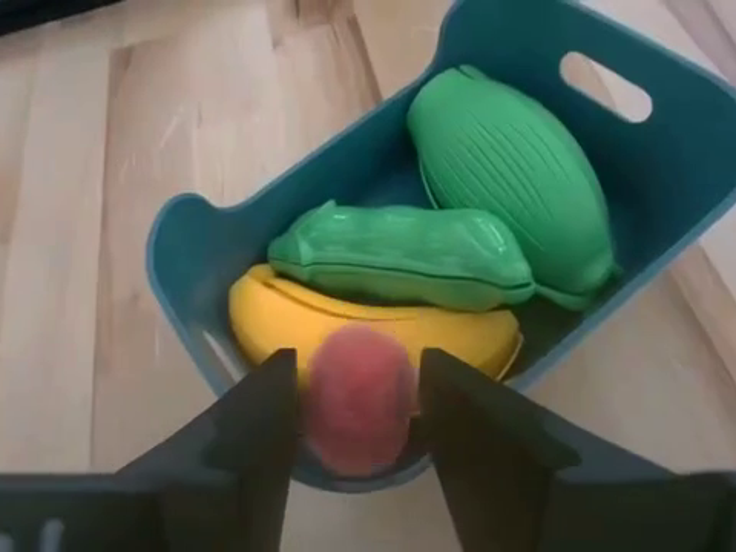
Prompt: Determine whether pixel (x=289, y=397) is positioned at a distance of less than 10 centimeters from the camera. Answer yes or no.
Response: Yes.

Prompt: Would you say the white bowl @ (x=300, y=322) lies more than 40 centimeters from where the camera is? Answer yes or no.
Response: Not found.

